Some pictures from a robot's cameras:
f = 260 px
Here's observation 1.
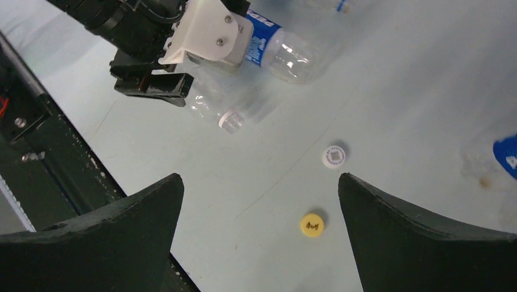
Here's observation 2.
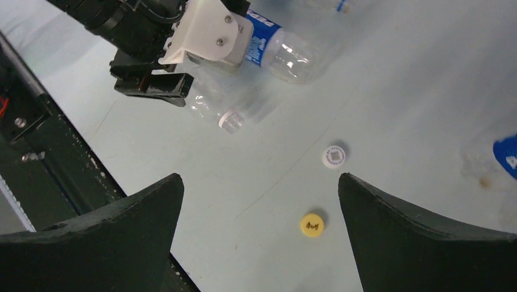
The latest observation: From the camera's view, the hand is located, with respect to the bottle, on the left.
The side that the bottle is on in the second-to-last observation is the right.
